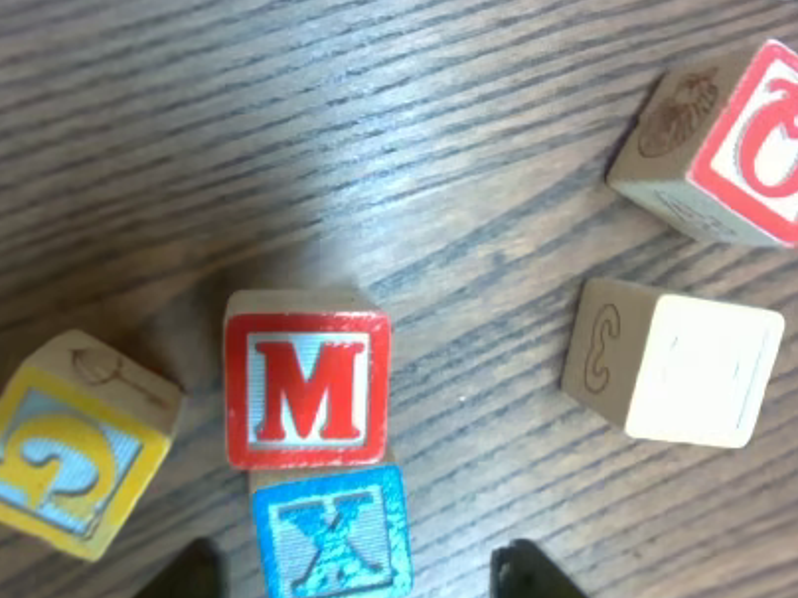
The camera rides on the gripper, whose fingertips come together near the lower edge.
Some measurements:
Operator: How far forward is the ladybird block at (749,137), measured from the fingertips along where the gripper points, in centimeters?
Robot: Around 5.5 centimeters to go.
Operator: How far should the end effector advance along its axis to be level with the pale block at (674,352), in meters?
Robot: 0.043 meters from the fingertips.
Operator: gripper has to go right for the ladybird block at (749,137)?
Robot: yes
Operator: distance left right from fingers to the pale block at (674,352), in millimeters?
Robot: Maybe 65 millimeters to the right.
